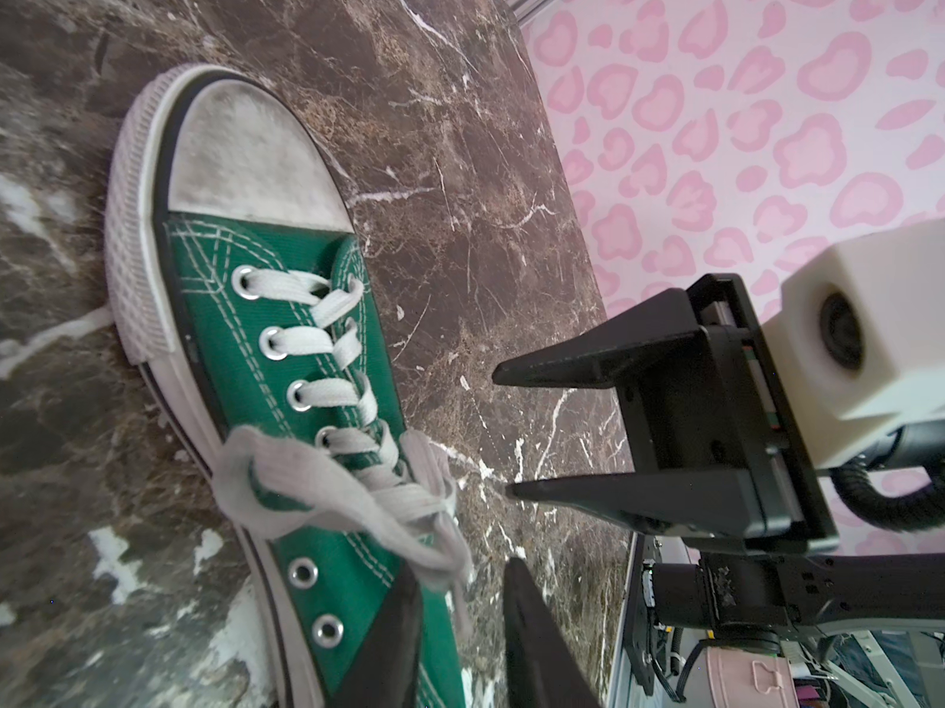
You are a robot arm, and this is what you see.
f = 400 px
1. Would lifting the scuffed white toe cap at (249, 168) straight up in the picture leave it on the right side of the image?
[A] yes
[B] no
[B]
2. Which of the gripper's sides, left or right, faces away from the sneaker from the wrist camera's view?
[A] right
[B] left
[A]
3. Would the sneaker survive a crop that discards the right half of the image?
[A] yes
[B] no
[A]
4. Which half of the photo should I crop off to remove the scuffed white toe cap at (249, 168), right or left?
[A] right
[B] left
[B]
